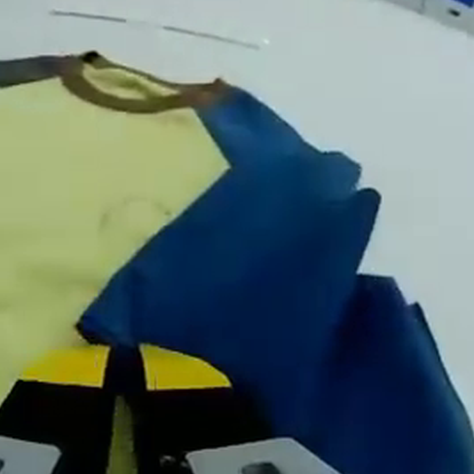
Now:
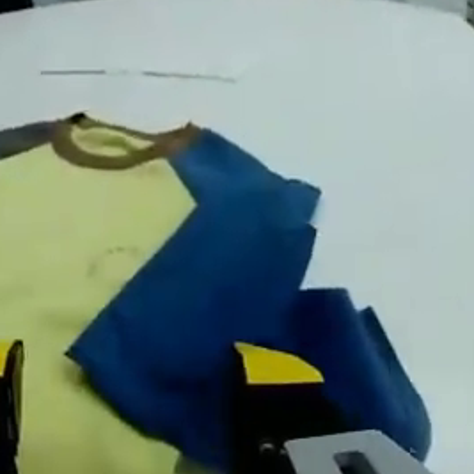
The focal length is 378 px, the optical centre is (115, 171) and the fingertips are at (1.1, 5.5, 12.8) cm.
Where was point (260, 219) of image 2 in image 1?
[300, 187]
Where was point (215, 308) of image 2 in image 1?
[256, 284]
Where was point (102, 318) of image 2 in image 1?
[120, 278]
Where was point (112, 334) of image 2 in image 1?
[131, 302]
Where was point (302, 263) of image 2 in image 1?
[361, 241]
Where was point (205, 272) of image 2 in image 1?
[242, 240]
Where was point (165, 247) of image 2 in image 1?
[195, 205]
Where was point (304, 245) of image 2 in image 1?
[363, 219]
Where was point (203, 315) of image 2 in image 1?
[242, 291]
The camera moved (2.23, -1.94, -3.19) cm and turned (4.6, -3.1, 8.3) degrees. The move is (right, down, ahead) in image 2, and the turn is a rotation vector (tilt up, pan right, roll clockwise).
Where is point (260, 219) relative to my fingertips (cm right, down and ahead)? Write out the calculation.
In image 1: (300, 187)
Lens distortion: too large to triangulate
Depth by eye ≈ 20.6 cm
Right of the camera ≈ 8.3 cm
Down from the camera ≈ 2.7 cm
Offset = (right, down, depth) - fingertips = (8.3, 2.7, 20.6) - (1.1, 5.5, 12.8) = (7.2, -2.8, 7.8) cm
Is that point where the fingertips would close? no
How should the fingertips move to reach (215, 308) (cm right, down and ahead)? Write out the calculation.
In image 1: (256, 284)
Lens distortion: large, but it has little effect on this depth
Without the rotation = (256, 284) rotated by (-4.6, 3.1, -8.3) degrees = (302, 297)
Shift in x = 302 - 215 = 87 px
Pixels from centre = 302 - 115 = 187 px
Depth = (focal length · move right - pixels from centre · move ahead) / shift = (378 · 2.23 - 187 · (-3.19)) / 87 = (842.94 - (-596.53)) / 87 = 1439.47 / 87 = 16.5 cm
Right of the camera ≈ 4.7 cm
Down from the camera ≈ 6.4 cm
Offset = (right, down, depth) - fingertips = (4.7, 6.4, 16.5) - (1.1, 5.5, 12.8) = (3.6, 0.9, 3.7) cm
Is that point where the fingertips would close? no
